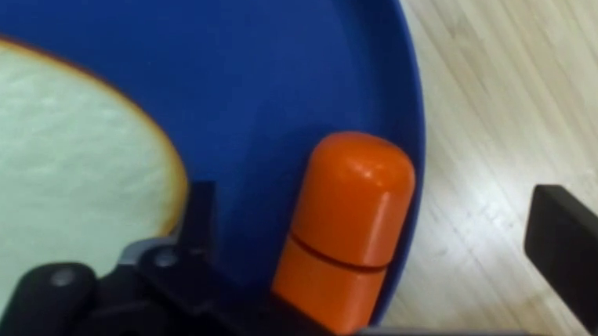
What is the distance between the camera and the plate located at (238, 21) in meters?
Approximately 0.170 m
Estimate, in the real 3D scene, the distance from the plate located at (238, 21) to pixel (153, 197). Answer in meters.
Approximately 0.058 m
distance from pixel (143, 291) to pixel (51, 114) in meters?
Approximately 0.064 m
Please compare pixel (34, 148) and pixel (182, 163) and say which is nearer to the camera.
Pixel (34, 148)
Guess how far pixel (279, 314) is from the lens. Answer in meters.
Approximately 0.093 m
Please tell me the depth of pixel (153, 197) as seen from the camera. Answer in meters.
Approximately 0.163 m
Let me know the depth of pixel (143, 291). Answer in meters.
Approximately 0.112 m
